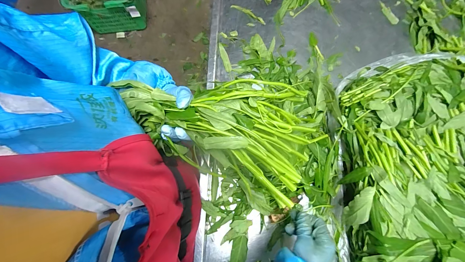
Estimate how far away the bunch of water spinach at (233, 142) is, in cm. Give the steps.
Endpoints: (109, 83), (302, 176)
Real size: about 35.2 cm
Size in pixels = sqrt((302 - 109)^2 + (176 - 83)^2) = 214 px
Focal length: about 210 px
Depth = focal length * real size / size in pixels = 210 * 35.2 / 214 = 34.5 cm
